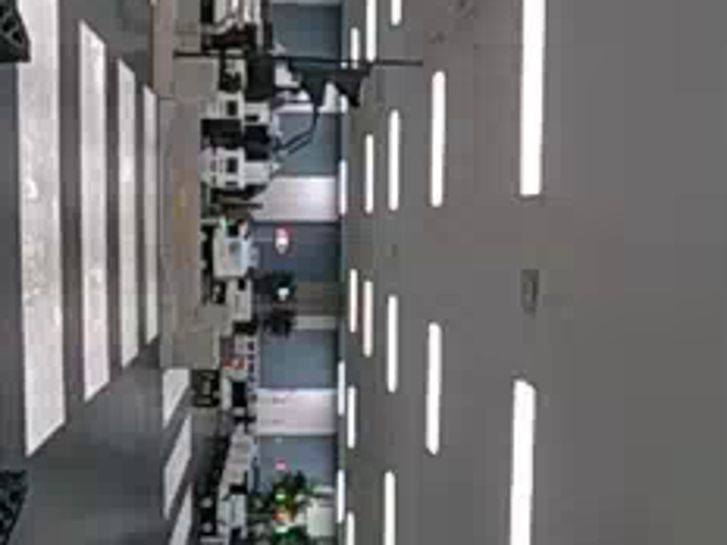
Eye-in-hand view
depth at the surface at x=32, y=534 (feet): 10
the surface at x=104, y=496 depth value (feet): 14
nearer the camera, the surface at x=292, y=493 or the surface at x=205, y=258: surface at x=205, y=258
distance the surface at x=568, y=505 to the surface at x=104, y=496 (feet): 9
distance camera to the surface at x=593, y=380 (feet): 11
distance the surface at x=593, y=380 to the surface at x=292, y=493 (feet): 27
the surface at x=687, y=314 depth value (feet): 9
